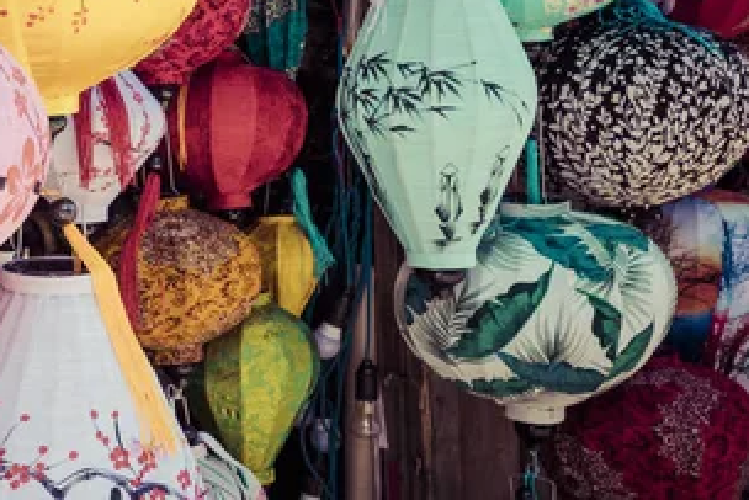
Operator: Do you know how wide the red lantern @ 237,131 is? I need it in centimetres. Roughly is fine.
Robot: 16 cm
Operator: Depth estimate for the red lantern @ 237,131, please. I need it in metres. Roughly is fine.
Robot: 3.35 m
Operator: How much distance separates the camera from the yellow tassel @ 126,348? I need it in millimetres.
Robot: 2528 mm
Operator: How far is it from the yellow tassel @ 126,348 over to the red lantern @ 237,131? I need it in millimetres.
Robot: 845 mm
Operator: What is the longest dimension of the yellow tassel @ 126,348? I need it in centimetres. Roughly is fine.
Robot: 21 cm
